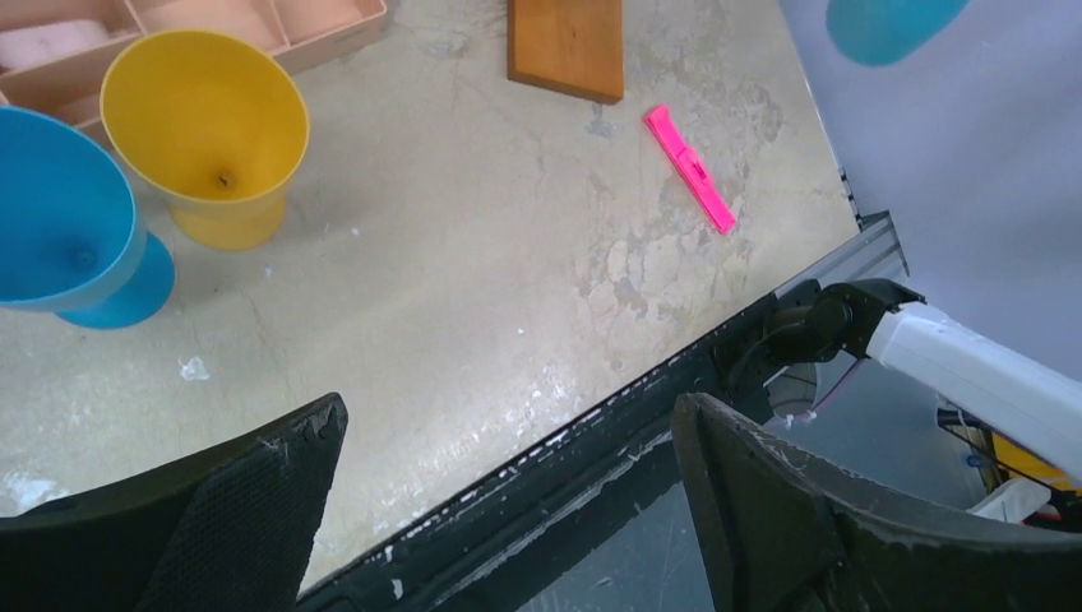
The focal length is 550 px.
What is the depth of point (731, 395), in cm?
59.9
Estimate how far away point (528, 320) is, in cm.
50.4
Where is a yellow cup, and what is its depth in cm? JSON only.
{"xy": [204, 114], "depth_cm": 30.5}
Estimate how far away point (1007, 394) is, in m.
0.424
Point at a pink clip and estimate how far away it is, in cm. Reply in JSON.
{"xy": [681, 153], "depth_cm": 59.4}
